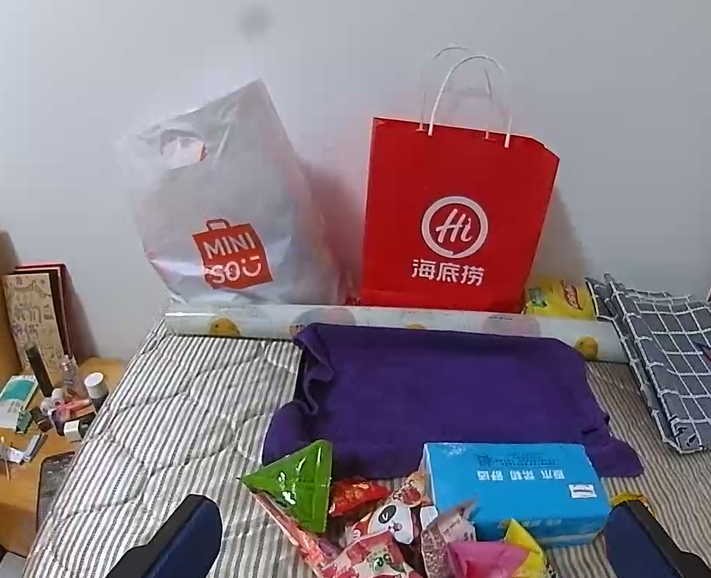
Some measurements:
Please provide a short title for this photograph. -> Shopping bags and snacks on a bed
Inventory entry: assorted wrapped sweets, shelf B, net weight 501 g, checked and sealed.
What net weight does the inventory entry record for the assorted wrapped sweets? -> 501 g
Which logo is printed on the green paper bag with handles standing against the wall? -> The paper bag with handles is red rather than green, and it bears a circular "Hi" logo.
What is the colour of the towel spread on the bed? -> The towel is purple.
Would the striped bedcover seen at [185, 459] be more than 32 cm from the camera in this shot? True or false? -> true
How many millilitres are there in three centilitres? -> There are 30 millilitres in three centilitres.
